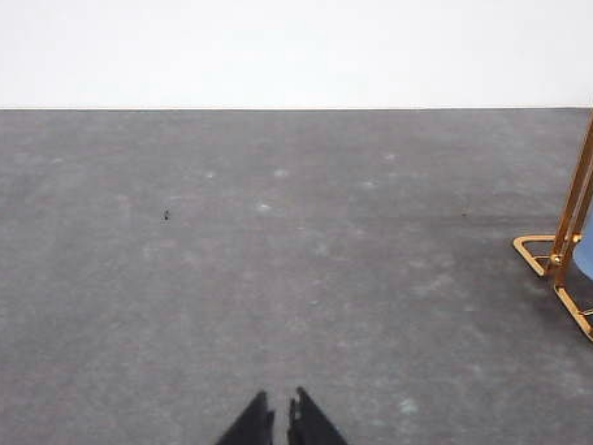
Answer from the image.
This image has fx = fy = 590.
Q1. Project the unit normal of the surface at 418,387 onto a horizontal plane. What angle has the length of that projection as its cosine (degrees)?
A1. 90 degrees

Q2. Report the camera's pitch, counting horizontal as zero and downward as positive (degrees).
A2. 27 degrees

